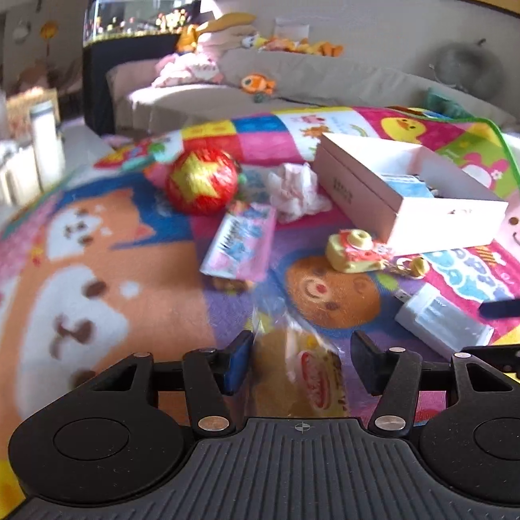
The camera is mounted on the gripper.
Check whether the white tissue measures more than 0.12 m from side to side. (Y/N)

N

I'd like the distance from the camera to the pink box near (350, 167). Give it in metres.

0.323 m

